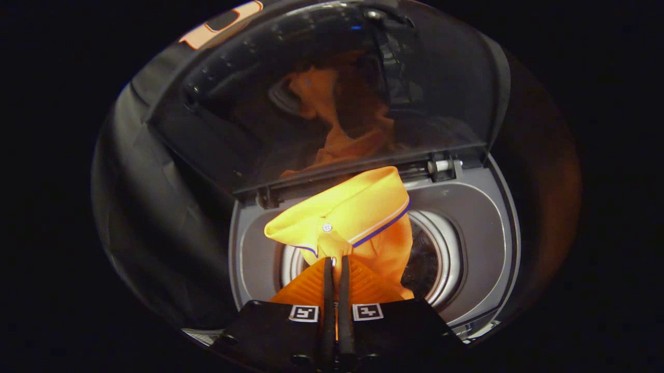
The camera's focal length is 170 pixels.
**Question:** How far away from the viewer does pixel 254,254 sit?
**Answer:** Roughly 21.2 cm

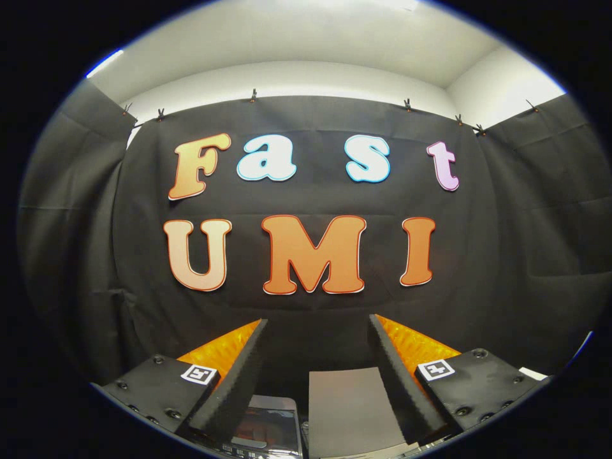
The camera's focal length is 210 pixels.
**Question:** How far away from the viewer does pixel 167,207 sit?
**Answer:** Roughly 73.3 cm

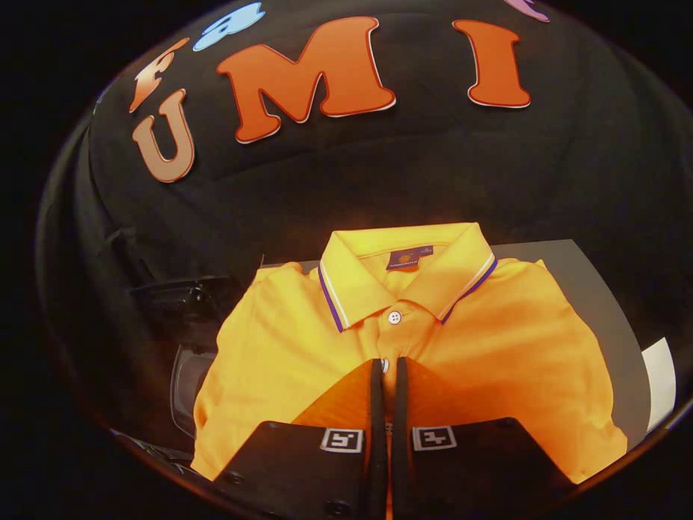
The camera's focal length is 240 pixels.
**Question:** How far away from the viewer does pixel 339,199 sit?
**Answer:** Roughly 58.9 cm

